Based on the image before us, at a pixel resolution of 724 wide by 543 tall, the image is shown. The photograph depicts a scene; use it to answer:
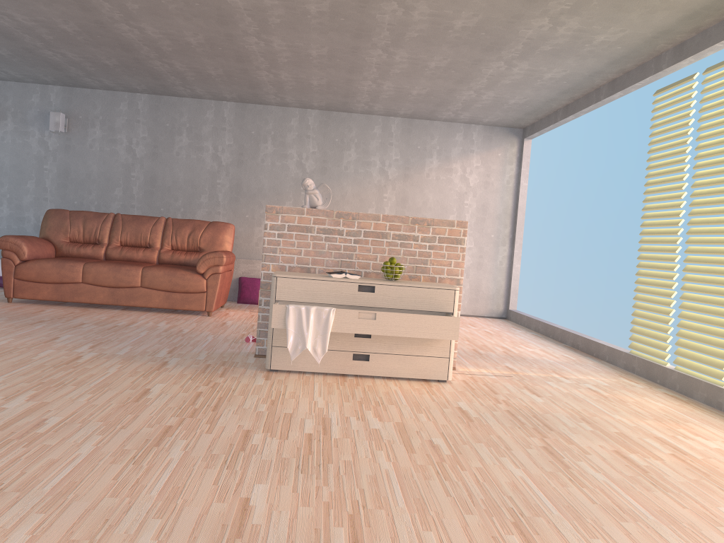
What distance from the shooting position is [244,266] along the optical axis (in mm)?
7757

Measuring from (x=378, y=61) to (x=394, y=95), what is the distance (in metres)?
1.26

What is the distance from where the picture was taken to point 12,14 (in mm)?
5082

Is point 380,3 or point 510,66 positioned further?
point 510,66

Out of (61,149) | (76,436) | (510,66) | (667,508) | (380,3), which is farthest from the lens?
(61,149)

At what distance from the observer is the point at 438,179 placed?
804cm

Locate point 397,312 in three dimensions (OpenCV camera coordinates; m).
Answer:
(0.21, 0.25, 3.73)

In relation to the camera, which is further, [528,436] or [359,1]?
[359,1]

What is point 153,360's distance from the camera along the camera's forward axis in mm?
3989

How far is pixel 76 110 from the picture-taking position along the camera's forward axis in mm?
7698

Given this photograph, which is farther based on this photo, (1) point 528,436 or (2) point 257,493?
(1) point 528,436

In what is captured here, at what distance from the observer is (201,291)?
20.3 ft

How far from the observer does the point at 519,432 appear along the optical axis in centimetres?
301

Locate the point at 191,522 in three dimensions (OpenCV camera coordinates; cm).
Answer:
(-50, 73, 182)

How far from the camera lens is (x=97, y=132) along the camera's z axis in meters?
7.72

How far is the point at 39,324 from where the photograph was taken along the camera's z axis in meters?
4.98

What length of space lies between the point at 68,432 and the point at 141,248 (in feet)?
14.8

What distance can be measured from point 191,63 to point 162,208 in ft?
7.31

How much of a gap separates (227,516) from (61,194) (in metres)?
6.93

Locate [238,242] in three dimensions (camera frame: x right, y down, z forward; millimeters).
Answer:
(-1557, -361, 7910)

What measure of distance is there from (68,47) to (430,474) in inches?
216

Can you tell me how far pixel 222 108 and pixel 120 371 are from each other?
4.95 m

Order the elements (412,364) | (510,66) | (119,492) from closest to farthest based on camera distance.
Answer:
(119,492)
(412,364)
(510,66)
